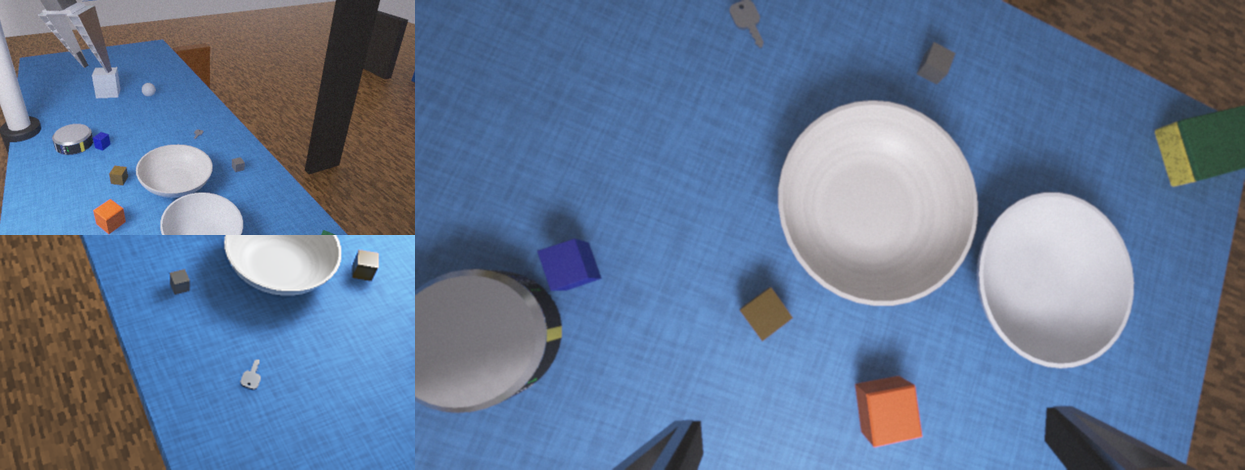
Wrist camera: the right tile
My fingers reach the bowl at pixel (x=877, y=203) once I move three centimetres to the right, two centimetres up and twenty-seven centimetres forward.
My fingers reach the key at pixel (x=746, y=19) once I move seven centimetres to the left, sixteen centimetres up and thirty centimetres forward.
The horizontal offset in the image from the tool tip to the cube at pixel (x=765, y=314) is five centimetres to the left.
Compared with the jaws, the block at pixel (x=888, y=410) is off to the right.
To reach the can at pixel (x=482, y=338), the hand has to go left.
